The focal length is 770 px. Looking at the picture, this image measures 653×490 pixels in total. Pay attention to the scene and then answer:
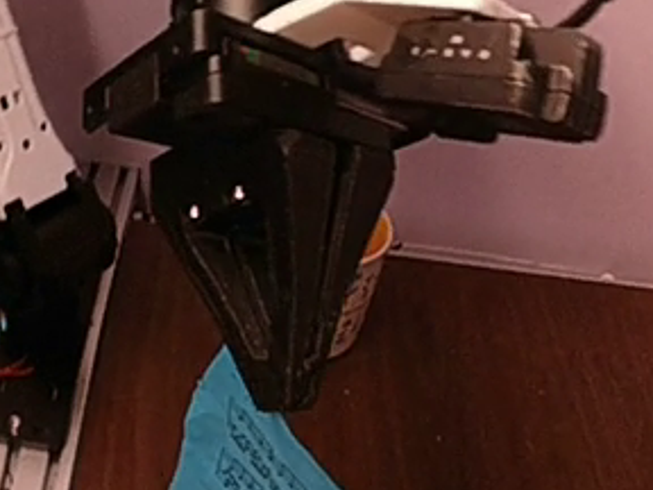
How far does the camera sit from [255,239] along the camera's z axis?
0.232m

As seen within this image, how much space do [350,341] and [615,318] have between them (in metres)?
0.291

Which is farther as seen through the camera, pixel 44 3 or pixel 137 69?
pixel 44 3

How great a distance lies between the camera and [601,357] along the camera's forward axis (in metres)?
0.694

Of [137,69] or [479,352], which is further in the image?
[479,352]

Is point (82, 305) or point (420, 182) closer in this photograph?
point (82, 305)

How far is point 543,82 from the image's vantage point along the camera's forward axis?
160mm

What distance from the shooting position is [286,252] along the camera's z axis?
8.23 inches

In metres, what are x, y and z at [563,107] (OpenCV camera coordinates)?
(0.052, -0.030, 0.161)

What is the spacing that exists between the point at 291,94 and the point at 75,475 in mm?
397

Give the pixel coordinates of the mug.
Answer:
(368,277)

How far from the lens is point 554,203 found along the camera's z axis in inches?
30.16

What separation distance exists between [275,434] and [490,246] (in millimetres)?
579

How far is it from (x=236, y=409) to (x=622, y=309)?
0.588 metres

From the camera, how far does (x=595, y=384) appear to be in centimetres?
66.6

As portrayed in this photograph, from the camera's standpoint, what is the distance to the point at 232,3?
0.743 ft

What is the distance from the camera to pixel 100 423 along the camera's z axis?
0.536 m

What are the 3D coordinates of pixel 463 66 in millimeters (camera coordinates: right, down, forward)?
(31, -40, 170)
